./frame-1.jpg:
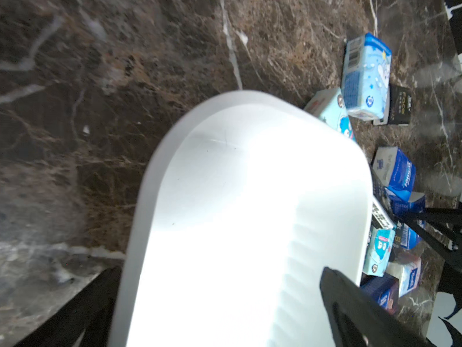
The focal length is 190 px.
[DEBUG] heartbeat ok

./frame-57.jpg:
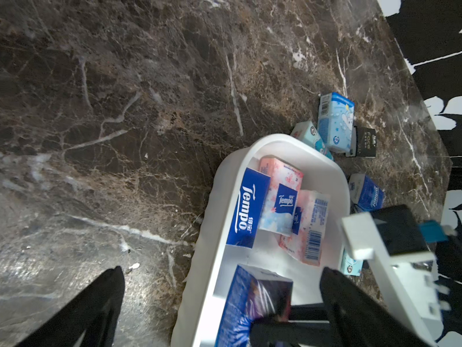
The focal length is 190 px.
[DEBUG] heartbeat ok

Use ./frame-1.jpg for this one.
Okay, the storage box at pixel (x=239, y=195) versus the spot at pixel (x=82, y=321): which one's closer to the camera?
spot at pixel (x=82, y=321)

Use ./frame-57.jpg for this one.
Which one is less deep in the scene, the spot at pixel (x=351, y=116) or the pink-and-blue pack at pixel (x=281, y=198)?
pink-and-blue pack at pixel (x=281, y=198)

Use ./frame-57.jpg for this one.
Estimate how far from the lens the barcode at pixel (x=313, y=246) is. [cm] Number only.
21.3

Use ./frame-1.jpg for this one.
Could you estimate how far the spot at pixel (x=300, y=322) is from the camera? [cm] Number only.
17.0

